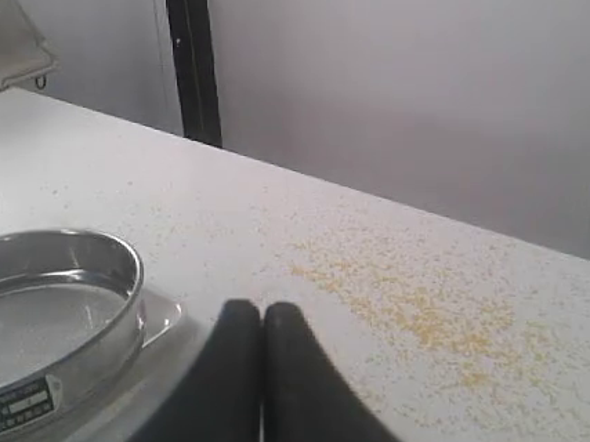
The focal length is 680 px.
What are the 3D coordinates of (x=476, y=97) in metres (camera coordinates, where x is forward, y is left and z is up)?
(1.047, -0.276, 0.189)

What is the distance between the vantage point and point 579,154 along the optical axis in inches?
38.55

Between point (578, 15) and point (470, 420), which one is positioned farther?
point (578, 15)

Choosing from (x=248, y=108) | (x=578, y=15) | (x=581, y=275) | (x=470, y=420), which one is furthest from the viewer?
(x=248, y=108)

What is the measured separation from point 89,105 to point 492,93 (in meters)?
0.910

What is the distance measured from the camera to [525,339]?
19.66 inches

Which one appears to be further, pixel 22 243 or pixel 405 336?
pixel 22 243

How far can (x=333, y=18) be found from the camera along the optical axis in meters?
1.164

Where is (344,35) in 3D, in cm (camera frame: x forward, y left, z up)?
(116.4, -8.6, 32.1)

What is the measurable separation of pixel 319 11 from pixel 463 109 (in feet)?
1.018

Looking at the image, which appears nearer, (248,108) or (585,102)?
(585,102)

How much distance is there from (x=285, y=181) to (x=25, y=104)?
51.5 cm

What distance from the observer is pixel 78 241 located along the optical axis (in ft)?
1.851

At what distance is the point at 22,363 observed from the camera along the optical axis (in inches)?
19.02

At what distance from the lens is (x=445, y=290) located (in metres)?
0.553

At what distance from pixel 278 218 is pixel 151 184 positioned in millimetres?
170

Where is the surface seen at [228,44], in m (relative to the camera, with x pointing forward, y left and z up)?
(1.356, 0.134, 0.358)

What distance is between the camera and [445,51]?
3.450 ft

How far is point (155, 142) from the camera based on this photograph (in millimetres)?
862

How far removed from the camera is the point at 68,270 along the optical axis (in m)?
0.576

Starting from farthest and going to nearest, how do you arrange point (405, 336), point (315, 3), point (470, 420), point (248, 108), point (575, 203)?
point (248, 108), point (315, 3), point (575, 203), point (405, 336), point (470, 420)

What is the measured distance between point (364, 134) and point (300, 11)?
0.819 feet

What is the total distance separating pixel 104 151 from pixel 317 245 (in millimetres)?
357
